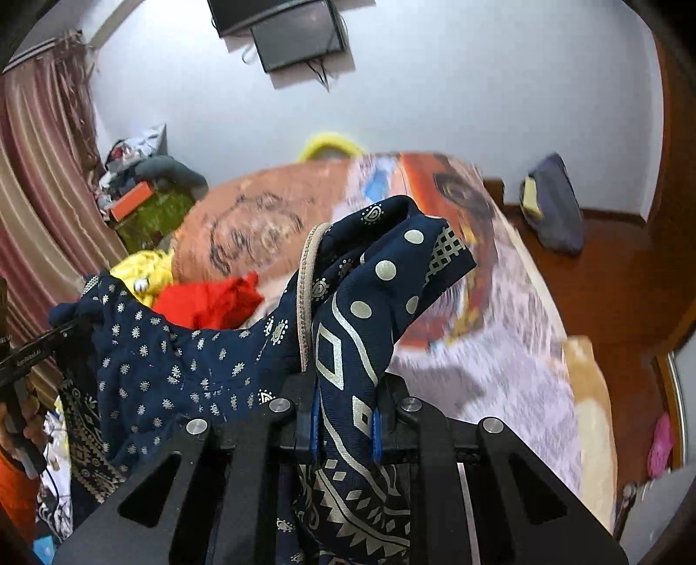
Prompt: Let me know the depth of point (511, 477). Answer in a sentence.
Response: That's 0.043 meters.

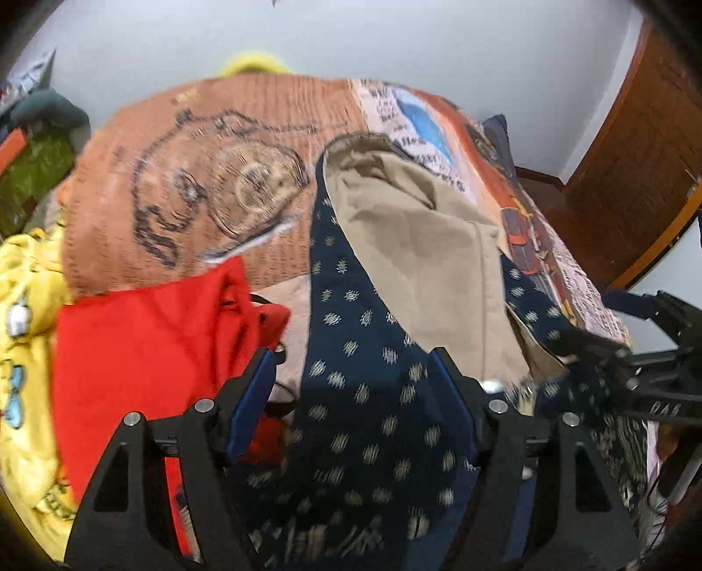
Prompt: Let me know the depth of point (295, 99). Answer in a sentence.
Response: That's 0.330 meters.

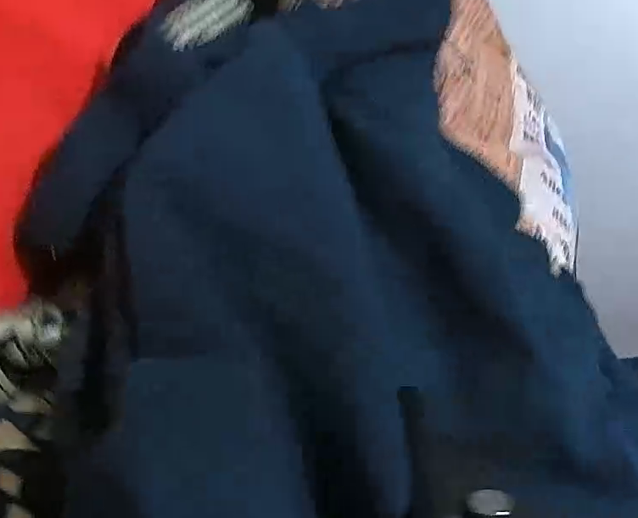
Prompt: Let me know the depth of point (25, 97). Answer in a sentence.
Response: That's 0.095 meters.

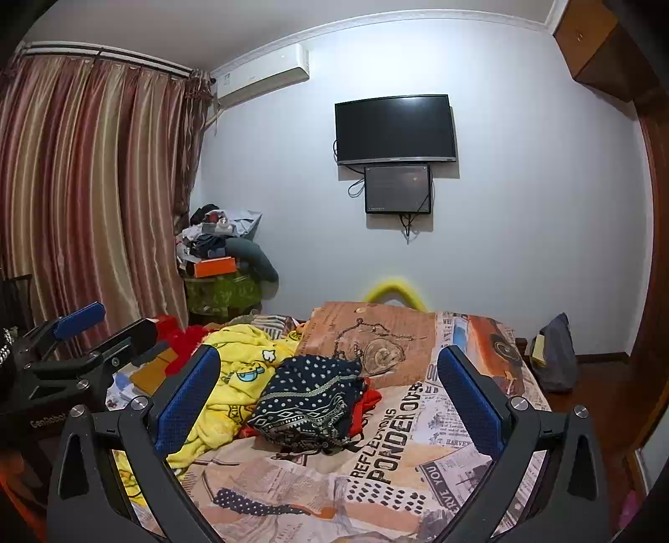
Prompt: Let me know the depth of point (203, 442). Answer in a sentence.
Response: That's 0.408 meters.

